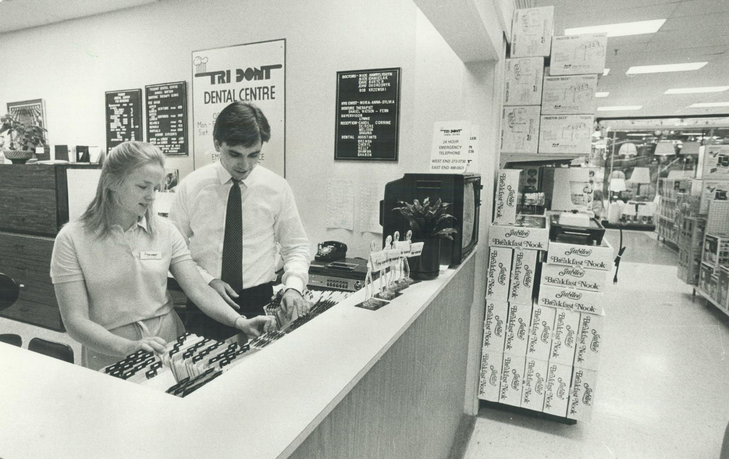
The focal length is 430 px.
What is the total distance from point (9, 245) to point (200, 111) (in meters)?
2.39

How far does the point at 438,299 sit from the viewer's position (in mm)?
1731

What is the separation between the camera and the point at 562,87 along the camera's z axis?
2.71m

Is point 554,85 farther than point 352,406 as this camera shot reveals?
Yes

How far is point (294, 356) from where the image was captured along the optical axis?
1.03 m

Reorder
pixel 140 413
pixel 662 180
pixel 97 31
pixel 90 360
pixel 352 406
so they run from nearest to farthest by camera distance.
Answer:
pixel 140 413
pixel 352 406
pixel 90 360
pixel 97 31
pixel 662 180

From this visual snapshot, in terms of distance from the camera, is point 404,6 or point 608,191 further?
point 608,191

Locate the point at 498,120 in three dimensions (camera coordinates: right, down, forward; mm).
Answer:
(859, -695, 2754)

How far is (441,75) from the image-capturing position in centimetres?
294

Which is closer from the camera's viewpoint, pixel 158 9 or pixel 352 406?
pixel 352 406

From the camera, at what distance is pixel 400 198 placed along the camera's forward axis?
7.20ft

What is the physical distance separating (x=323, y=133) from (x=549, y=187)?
243 centimetres

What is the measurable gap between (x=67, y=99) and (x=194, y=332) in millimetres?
3796

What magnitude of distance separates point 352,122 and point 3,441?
2.86 metres

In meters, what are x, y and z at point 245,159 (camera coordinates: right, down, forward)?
(-0.55, -0.32, 1.99)

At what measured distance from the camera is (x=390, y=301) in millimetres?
1522

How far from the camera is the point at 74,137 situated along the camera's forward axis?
450cm

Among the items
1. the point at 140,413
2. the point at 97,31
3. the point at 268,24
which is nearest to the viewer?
the point at 140,413

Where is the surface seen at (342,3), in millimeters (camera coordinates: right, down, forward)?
(-161, -1678, 3191)

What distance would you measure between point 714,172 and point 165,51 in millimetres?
6314

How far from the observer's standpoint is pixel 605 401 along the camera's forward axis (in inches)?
120

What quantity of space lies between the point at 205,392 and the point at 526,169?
3593 mm

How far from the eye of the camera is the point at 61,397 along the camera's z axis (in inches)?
30.9
